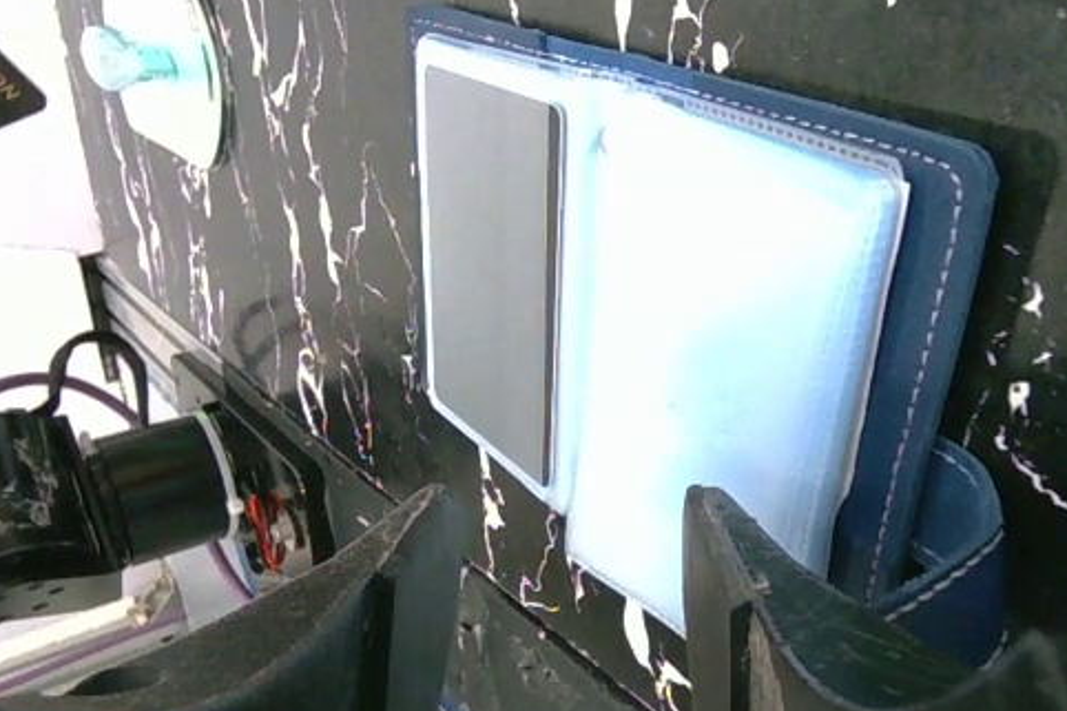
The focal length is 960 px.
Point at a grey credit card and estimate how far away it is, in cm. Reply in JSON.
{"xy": [485, 127], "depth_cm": 20.3}
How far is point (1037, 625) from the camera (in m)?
0.136
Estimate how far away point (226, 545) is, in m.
0.553
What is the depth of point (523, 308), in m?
0.207
